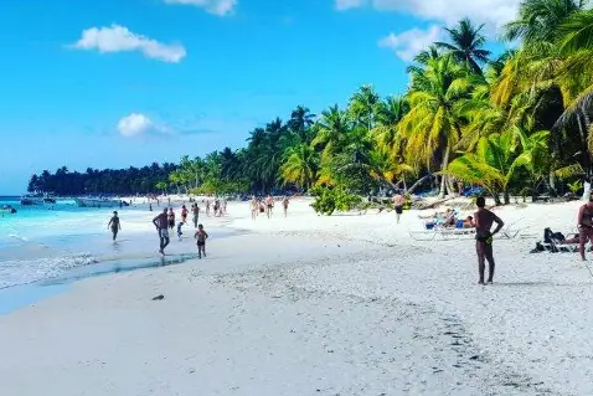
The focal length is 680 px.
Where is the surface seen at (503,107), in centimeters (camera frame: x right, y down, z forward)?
(1083, -475, 3525)

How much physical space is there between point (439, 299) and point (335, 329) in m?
2.53

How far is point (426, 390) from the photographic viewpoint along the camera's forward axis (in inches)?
238

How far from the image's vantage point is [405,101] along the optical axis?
5207 cm

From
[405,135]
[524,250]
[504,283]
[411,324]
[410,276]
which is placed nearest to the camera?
[411,324]

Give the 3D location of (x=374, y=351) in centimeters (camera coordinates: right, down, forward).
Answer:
(86, 169, 758)

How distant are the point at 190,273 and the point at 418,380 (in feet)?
38.8

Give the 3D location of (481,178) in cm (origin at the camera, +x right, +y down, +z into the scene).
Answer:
(849, -92, 3092)

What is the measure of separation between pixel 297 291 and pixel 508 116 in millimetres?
24552

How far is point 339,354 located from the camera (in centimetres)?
759

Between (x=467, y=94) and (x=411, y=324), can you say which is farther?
(x=467, y=94)

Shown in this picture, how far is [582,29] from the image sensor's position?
718 inches

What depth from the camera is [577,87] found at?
85.5ft

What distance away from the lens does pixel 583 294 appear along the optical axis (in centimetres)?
1008

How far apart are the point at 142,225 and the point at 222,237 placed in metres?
20.9

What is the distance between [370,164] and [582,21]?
1135 inches

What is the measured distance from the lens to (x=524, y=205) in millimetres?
29559

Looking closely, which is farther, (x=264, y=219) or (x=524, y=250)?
(x=264, y=219)

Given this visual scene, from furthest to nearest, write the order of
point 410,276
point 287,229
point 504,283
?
1. point 287,229
2. point 410,276
3. point 504,283

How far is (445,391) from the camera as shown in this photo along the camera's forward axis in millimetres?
5961

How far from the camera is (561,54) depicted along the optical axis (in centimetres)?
1859

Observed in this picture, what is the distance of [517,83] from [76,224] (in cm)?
3686

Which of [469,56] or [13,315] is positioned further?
[469,56]
